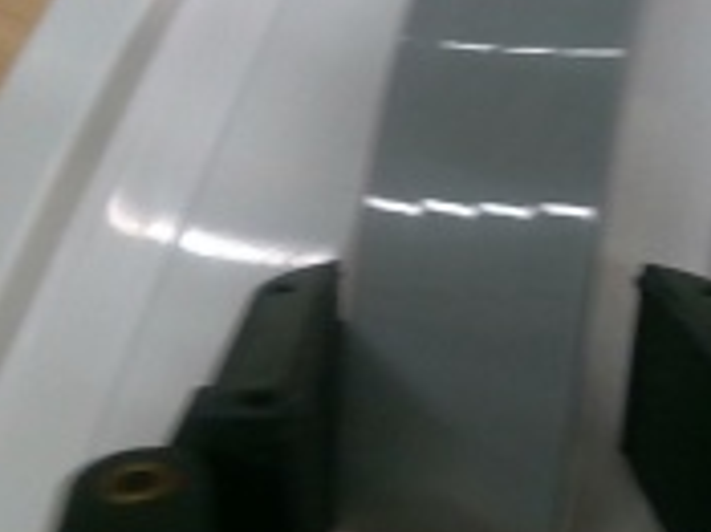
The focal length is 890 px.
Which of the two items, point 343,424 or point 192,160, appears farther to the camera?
point 192,160

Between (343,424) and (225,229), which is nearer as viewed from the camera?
(343,424)

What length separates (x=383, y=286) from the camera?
0.249 feet

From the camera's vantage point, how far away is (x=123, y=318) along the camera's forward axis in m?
0.130

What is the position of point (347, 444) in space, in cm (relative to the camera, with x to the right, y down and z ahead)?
(-0.1, 1.6, 8.0)

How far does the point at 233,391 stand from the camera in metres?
0.074

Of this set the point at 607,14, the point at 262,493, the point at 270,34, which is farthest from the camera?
the point at 270,34

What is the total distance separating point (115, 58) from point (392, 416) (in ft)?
0.290

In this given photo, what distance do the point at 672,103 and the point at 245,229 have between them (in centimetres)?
7.1

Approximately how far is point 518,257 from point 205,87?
0.264 feet

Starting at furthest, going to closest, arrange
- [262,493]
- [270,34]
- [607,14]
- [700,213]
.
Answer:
[270,34] → [700,213] → [607,14] → [262,493]

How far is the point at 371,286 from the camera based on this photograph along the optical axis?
0.076 m

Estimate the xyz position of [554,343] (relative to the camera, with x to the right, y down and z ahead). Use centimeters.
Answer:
(1.9, 0.7, 8.3)

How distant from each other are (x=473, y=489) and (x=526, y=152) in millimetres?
33

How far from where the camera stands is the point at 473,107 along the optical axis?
8.9 cm

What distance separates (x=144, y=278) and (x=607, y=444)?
0.071 meters

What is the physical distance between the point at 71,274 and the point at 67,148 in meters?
0.019

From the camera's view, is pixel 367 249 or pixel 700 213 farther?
pixel 700 213

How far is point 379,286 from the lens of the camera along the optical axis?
7.6 centimetres

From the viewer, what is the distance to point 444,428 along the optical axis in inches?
2.99

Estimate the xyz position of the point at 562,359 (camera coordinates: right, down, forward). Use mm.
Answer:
(20, 9, 82)

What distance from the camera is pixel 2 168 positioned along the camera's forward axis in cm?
13.3

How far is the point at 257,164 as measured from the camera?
0.464 ft
